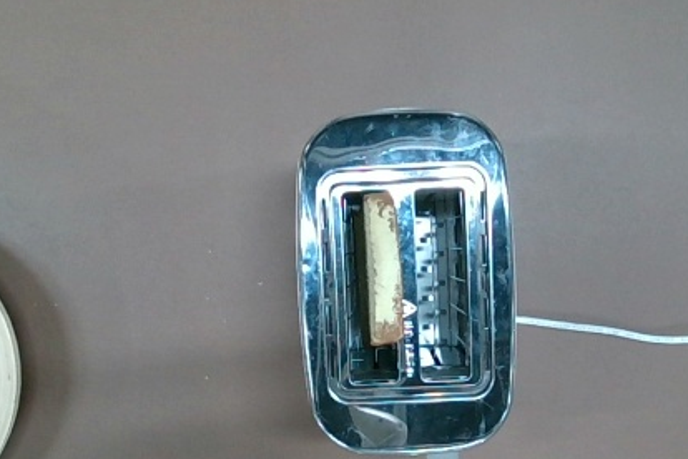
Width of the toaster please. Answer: about 15.4 centimeters
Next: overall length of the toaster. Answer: about 24.5 centimeters
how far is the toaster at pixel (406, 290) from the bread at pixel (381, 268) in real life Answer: about 3.1 centimeters
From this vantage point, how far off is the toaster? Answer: about 46.6 centimeters
